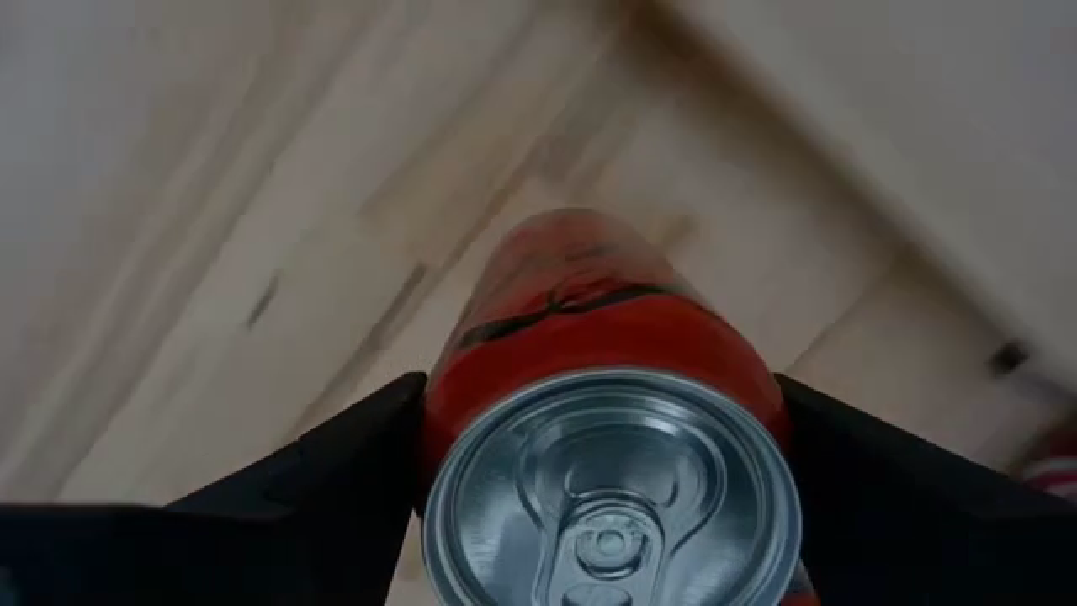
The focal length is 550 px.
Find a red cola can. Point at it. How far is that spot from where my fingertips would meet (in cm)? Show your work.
Where the fingertips would meet: at (593, 403), depth ≈ 11.0 cm
Red cola can: at (611, 499), depth ≈ 7.6 cm
Ahead = object depth - fingertip depth = 7.6 - 11.0 = -3.4 cm
Right of the fingertips ≈ -0.1 cm
Down from the fingertips ≈ 0.7 cm
Straight-line distance = √(ahead² + right² + down²) = √((-3.4)² + (-0.1)² + 0.7²) = 3.5 cm
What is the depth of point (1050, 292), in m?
0.178
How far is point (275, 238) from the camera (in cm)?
19.6
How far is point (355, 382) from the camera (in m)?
0.216
